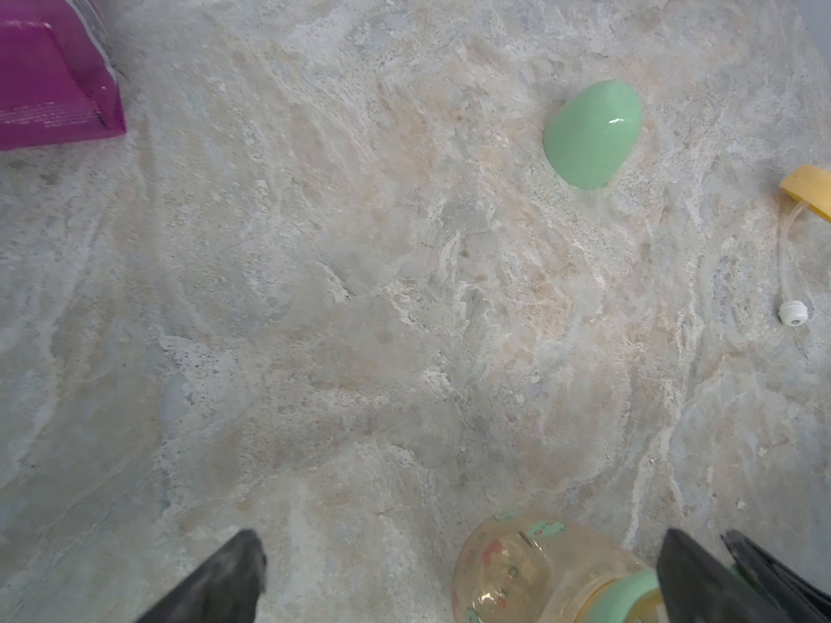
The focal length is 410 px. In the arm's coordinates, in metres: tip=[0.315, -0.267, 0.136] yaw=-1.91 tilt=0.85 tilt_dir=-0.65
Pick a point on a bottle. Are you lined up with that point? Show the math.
Bottle: at (555, 598)
Spot straight below the gripper: (385, 500)
Error right in the image ≈ 0.044 m
Error up in the image ≈ -0.024 m
Image right, in the arm's axes = (cos(yaw), sin(yaw)) = (cos(-1.91), sin(-1.91)) = (-0.333, -0.943)
Image up, in the arm's axes = (-sin(yaw), cos(yaw)) = (0.943, -0.333)
Move = error right × image right + error up × image up = 0.044 × (-0.333, -0.943) + (-0.024) × (0.943, -0.333) = (-0.037, -0.033) m
New position = tip + move = (0.315, -0.267) + (-0.037, -0.033) = (0.278, -0.300) m
Distance to move = √((-0.037)² + (-0.033)²) = 0.050 m
Lined up (within 0.02 m)? 0.050 ≥ 0.02, so no
